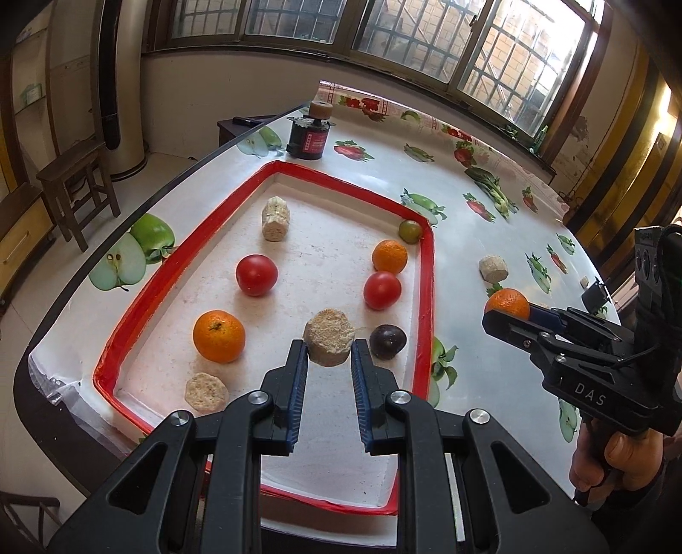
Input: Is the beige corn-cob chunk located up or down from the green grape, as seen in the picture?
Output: down
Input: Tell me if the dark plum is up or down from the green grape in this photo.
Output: down
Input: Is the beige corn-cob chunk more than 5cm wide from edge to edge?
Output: No
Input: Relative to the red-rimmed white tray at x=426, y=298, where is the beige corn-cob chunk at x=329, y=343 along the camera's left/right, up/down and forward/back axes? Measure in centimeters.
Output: 8.8 to the left, 1.2 down and 10.6 back
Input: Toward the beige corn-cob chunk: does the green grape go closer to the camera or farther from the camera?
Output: closer
